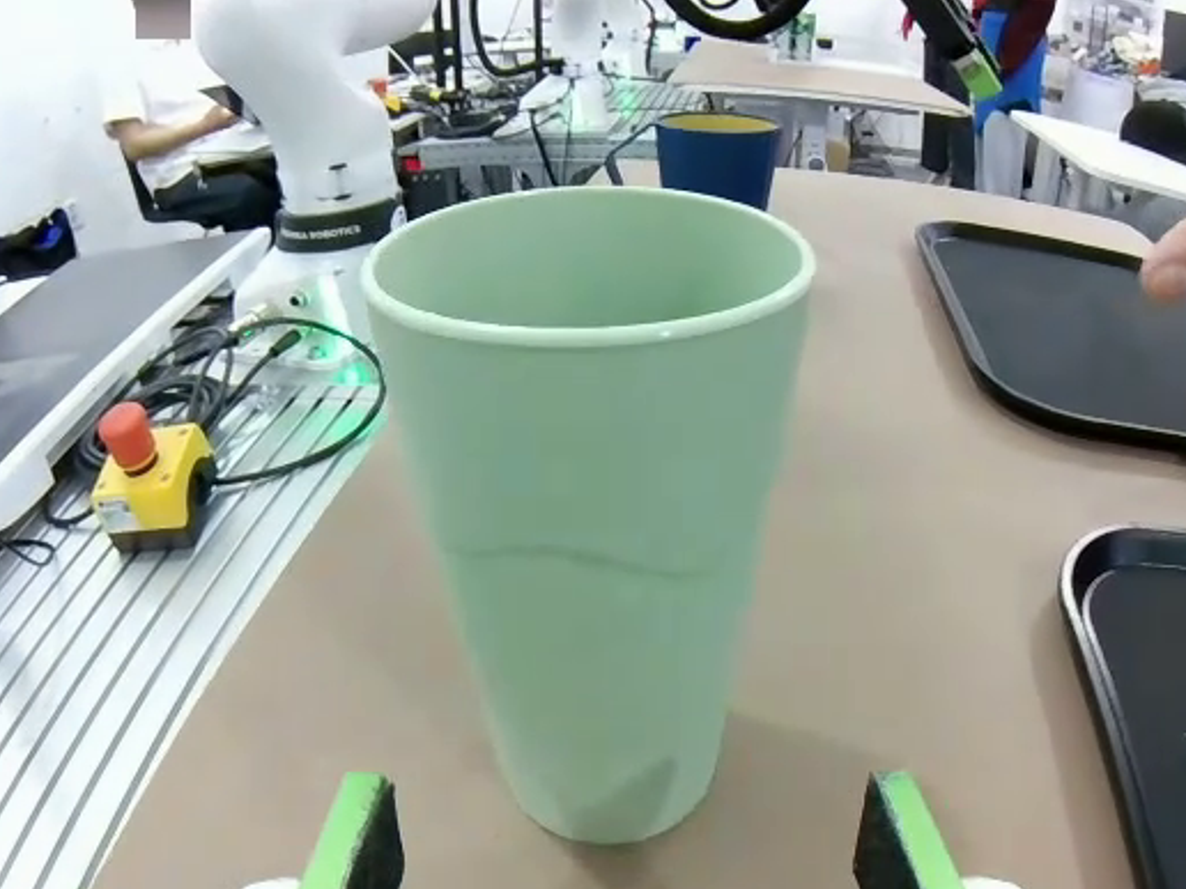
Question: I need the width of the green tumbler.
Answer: I'd estimate 0.071m.

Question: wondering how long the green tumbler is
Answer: Around 0.141m, longest side.

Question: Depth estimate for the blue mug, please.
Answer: 0.449m, roughly.

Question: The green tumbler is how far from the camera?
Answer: About 0.119m.

